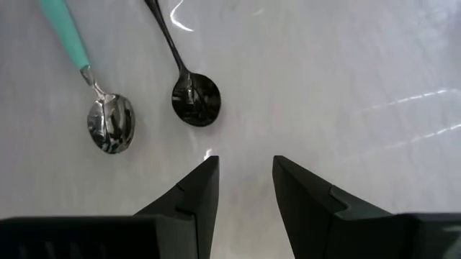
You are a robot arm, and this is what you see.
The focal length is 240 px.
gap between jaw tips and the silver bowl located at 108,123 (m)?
~0.119 metres
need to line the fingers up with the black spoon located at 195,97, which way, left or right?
left
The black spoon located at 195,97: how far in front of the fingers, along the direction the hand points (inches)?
~3.0 inches
